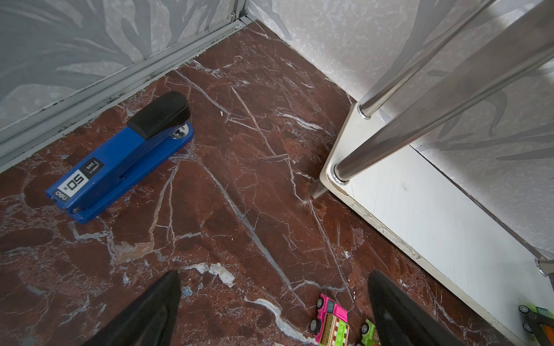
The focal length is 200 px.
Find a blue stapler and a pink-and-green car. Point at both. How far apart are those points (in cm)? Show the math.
Blue stapler: at (156, 132), depth ≈ 20.2 cm
Pink-and-green car: at (329, 328), depth ≈ 21.0 cm
Difference across the image ≈ 26.8 cm
Depth difference = 21.0 - 20.2 = 0.8 cm
Total distance = √(difference across the image² + depth difference²) = √(26.8² + 0.8²) = 26.8 cm
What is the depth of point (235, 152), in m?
0.290
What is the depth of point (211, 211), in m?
0.241
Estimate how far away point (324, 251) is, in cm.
28.1
